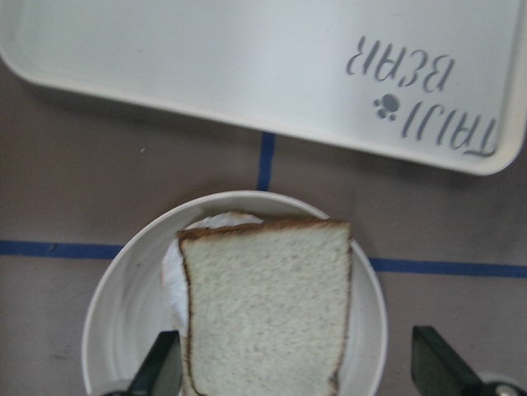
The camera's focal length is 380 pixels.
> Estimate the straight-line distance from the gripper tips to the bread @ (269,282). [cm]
Close to 6.9 cm.
